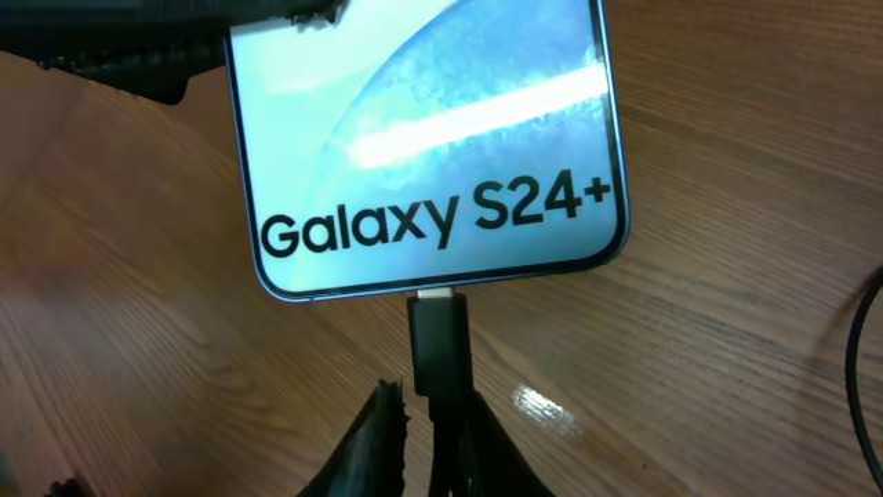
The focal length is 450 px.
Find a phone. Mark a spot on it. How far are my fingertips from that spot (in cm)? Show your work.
Where the fingertips would meet: at (436, 411), depth ~ 9.5 cm
Phone: at (428, 124), depth ~ 8.6 cm
Forward = object depth - fingertip depth = 8.6 - 9.5 = -0.9 cm
Right of the fingertips ~ -0.2 cm
Down from the fingertips ~ -5.8 cm
Distance = sqrt(forward**2 + right**2 + down**2) = sqrt((-0.9)**2 + (-0.2)**2 + (-5.8)**2) = 5.9 cm
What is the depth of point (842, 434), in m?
0.260
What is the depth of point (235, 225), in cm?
47.0
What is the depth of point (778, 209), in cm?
30.0
